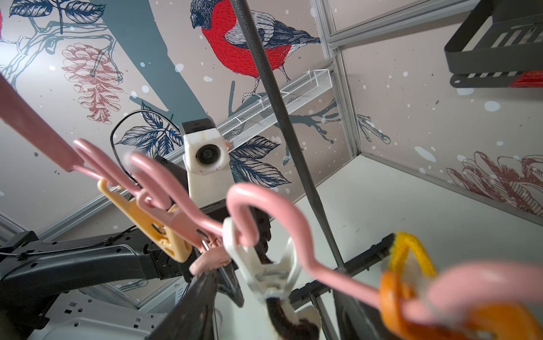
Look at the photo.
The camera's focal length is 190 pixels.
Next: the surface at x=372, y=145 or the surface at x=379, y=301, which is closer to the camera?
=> Looks like the surface at x=379, y=301.
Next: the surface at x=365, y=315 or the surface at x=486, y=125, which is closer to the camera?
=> Looks like the surface at x=365, y=315.
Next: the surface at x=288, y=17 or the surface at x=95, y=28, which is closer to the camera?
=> Looks like the surface at x=95, y=28.
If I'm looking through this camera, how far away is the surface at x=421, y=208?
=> It's about 20.1 inches away.
